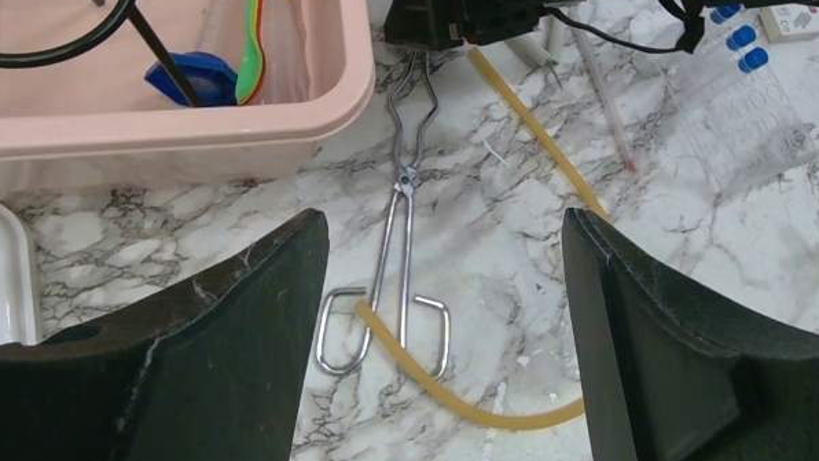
### The gripper tips — how far from the pink plastic tub @ [80, 130], in cm? A rough figure will do.
The gap is 14 centimeters.

